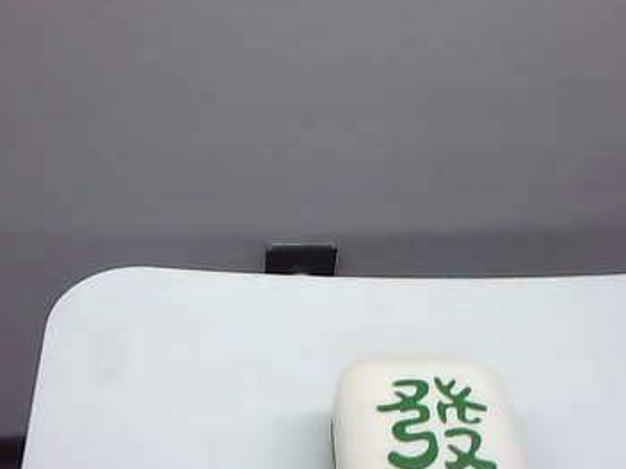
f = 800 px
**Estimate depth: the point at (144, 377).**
Looks like 0.467m.

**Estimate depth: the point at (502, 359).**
Looks like 0.499m.

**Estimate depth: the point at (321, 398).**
Looks like 0.465m.

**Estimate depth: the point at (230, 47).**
Looks like 0.799m.

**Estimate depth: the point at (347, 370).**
Looks like 0.413m.

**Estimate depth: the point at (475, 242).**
Looks like 1.017m.

